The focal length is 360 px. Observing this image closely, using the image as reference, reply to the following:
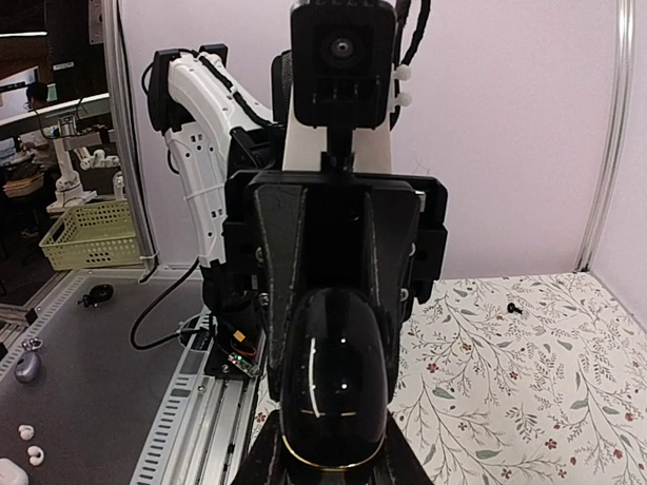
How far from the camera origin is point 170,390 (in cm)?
45.1

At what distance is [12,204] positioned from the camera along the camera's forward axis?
2318mm

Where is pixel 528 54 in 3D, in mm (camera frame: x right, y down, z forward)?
(386, -354, 537)

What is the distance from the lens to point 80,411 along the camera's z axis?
1.291 ft

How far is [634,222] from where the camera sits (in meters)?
0.552

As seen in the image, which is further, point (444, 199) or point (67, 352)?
point (67, 352)

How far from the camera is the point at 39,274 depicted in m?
2.198

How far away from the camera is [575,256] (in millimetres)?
740

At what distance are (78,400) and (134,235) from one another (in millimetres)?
409

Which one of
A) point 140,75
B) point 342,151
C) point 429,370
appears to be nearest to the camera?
point 342,151

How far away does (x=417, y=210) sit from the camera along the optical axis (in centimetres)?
12.9

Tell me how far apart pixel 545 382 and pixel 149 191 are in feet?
2.603

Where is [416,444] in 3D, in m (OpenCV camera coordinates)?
(0.112, 0.243, 0.376)

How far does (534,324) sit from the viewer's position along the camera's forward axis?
549mm

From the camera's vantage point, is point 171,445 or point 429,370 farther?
point 429,370

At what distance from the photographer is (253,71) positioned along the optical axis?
571 mm

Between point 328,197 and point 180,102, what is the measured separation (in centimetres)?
32.1

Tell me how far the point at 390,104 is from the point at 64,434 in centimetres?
54.2

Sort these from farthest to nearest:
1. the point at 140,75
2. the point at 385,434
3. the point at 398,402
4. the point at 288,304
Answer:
1. the point at 140,75
2. the point at 398,402
3. the point at 288,304
4. the point at 385,434

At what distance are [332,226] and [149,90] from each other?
1.230ft

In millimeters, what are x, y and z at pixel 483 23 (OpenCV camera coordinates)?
(286, -391, 518)

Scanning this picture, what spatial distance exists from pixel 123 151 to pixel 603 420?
929 mm

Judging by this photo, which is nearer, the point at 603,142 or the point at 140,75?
the point at 140,75
